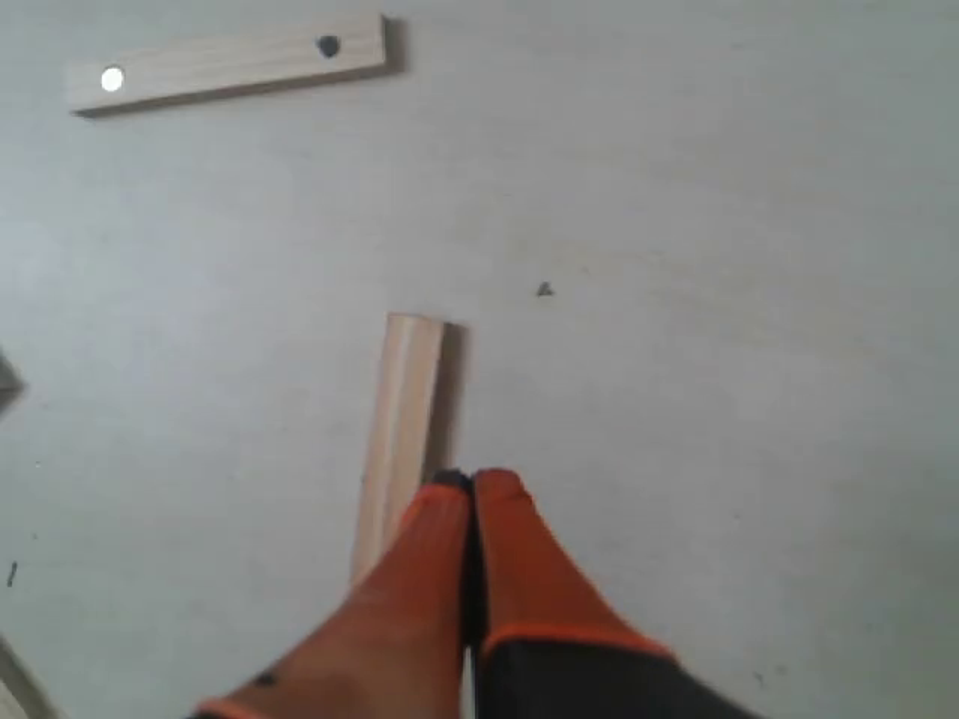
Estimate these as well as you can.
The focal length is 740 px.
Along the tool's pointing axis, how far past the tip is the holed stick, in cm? 15.4 cm.
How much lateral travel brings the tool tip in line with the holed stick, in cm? I'd say 7.8 cm to the left.
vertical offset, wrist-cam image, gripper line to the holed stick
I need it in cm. Move 6.7 cm up.
